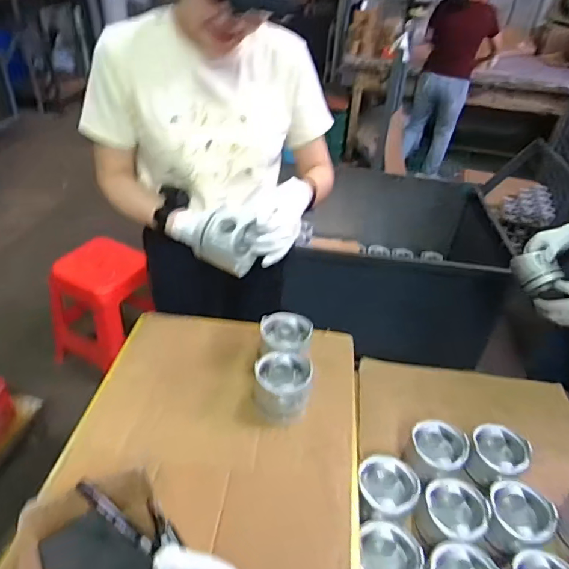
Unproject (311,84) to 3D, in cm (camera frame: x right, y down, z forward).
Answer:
(5.4, -40.1, 93.6)

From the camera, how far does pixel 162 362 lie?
95.6cm

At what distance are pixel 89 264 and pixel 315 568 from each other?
53.68 inches

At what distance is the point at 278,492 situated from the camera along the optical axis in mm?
766

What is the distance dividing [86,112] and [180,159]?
200 millimetres

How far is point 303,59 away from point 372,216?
1.30 m

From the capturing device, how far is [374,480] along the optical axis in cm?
82.9

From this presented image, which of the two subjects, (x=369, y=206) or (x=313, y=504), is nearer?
(x=313, y=504)

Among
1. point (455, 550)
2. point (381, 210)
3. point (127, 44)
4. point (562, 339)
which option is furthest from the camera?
point (381, 210)

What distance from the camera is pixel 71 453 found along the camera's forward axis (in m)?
0.79

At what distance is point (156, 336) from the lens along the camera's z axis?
3.296 ft

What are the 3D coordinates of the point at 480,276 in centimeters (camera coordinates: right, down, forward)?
(64.5, -2.7, 153.3)

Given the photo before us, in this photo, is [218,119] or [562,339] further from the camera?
[562,339]

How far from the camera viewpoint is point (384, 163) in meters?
2.52

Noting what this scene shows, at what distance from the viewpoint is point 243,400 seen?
894 mm

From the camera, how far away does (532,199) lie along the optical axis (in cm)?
233.0

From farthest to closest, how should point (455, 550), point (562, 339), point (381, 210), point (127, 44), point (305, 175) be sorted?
point (381, 210) > point (562, 339) > point (305, 175) > point (127, 44) > point (455, 550)

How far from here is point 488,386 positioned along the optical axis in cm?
110.6

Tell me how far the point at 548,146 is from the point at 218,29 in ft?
7.04

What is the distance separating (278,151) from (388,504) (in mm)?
699

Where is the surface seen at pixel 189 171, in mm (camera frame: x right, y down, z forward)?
(-181, -217, 893)

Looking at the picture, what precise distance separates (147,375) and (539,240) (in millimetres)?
971

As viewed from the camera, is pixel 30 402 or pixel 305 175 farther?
pixel 30 402
